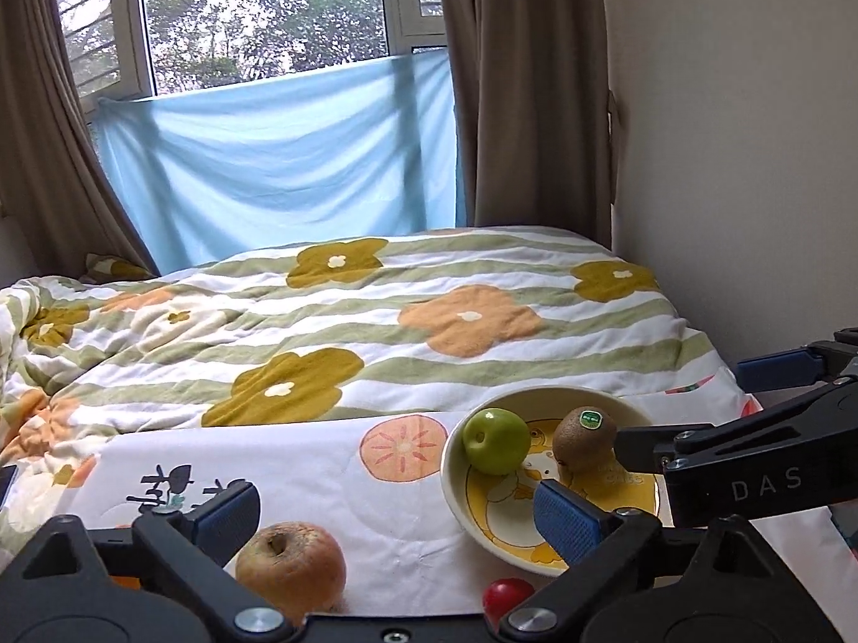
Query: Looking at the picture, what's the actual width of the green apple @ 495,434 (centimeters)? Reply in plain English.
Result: I'd estimate 5.3 centimetres.
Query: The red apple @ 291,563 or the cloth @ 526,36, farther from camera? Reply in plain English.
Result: The cloth, it's more distant.
